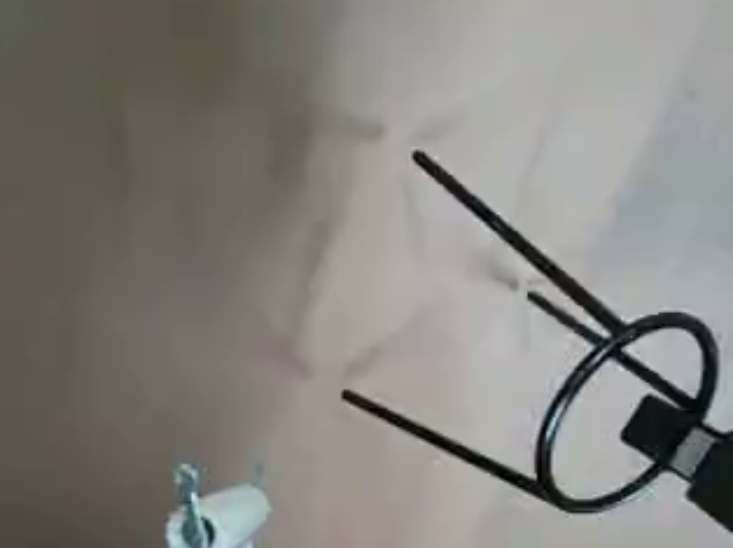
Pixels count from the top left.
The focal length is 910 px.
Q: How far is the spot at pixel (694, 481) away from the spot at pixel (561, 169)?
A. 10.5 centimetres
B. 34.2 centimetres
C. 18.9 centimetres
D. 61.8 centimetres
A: C.
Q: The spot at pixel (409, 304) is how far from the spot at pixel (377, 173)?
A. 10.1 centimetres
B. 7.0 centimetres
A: B.
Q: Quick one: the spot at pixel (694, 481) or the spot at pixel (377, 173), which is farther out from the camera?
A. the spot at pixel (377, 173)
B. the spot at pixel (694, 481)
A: A.
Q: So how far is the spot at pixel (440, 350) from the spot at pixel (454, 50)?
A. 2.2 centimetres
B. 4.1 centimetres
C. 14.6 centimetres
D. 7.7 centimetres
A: C.
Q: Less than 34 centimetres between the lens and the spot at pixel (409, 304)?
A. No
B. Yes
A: A.
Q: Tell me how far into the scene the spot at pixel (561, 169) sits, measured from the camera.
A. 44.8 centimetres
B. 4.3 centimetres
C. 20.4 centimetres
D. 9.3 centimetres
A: A.
